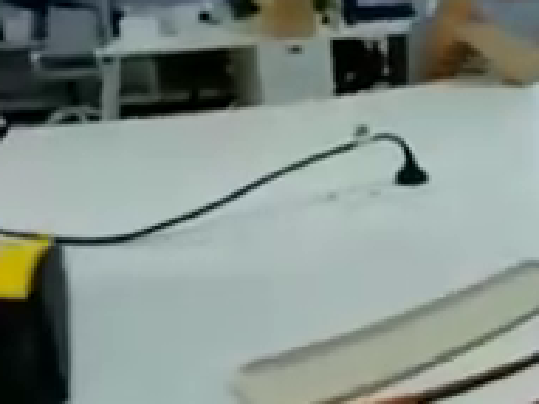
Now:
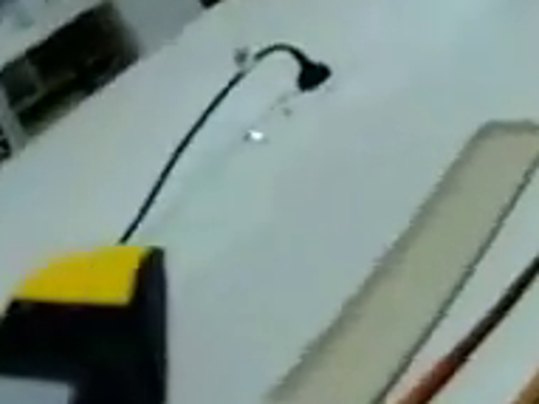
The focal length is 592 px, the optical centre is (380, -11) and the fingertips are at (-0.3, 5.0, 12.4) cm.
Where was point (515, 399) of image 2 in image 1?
out of view
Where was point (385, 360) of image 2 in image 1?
[359, 378]
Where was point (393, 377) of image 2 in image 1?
[357, 391]
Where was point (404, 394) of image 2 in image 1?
out of view
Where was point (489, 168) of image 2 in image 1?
[516, 290]
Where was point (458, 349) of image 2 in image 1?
[421, 395]
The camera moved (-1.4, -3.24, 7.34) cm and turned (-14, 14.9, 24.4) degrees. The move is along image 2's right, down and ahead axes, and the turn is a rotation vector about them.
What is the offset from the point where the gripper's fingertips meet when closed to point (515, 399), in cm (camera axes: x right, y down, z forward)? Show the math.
Match in image 1: out of view, so can't triangulate
Estimated depth ~ 19.8 cm
Right of the camera ~ 5.6 cm
Down from the camera ~ 17.1 cm
Offset = (right, down, depth) - fingertips = (5.6, 17.1, 19.8) - (-0.3, 5.0, 12.4) = (5.9, 12.1, 7.4) cm
Would closing now pinch that exact spot? no
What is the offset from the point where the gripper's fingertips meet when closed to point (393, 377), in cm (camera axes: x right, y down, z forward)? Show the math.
Match in image 1: (357, 391)
Lens distortion: large, but it mostly cancels out here
Without the rotation = (357, 391) rotated by (14, -14.9, -24.4) degrees = (339, 220)
Shift in y = 220 - 377 = -157 px
Pixels from centre = 220 - (-11) = 231 px
Depth = (focal length * move down - pixels from centre * move ahead) / shift = (592 * (-3.24) - 231 * 7.34) / (-157) = (-1918.08 - 1695.54) / (-157) = -3613.62 / (-157) = 23.0 cm
Right of the camera ~ 0.6 cm
Down from the camera ~ 17.8 cm
Offset = (right, down, depth) - fingertips = (0.6, 17.8, 23.0) - (-0.3, 5.0, 12.4) = (0.9, 12.8, 10.6) cm
Would closing now pinch that exact spot? no
